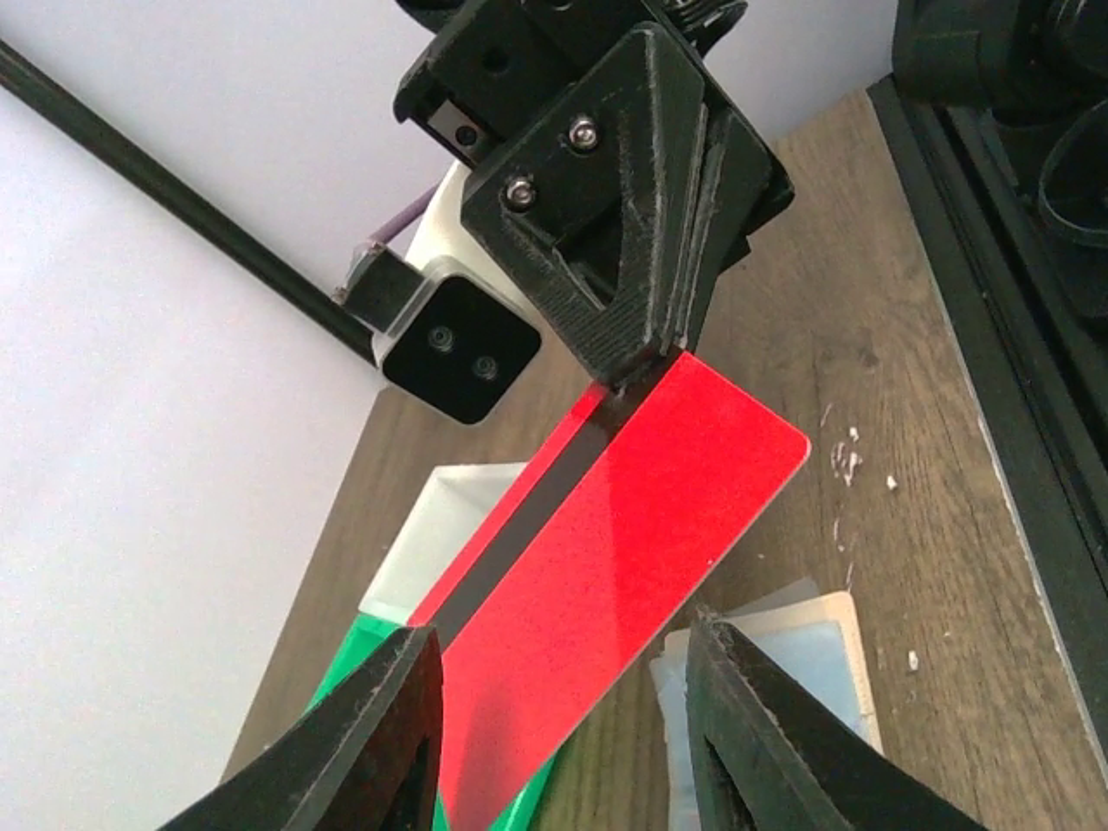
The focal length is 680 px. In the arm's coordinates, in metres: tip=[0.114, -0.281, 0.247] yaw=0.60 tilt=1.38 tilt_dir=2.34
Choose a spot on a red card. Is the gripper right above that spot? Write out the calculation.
Red card: pixel (648, 483)
Going straight down, the gripper lands at: (605, 692)
Offset right in the image ≈ 0.015 m
Offset up in the image ≈ 0.029 m
Image right, in the arm's axes = (cos(yaw), sin(yaw)) = (cos(0.60), sin(0.60)) = (0.825, 0.565)
Image up, in the arm's axes = (-sin(yaw), cos(yaw)) = (-0.565, 0.825)
Move = offset right × image right + offset up × image up = 0.015 × (0.825, 0.565) + 0.029 × (-0.565, 0.825) = (-0.004, 0.032) m
Target = tip + move = (0.114, -0.281) + (-0.004, 0.032) = (0.110, -0.249) m
Distance to move = √((-0.004)² + 0.032²) = 0.032 m
Lined up (within 0.02 m)? 0.032 ≥ 0.02, so no
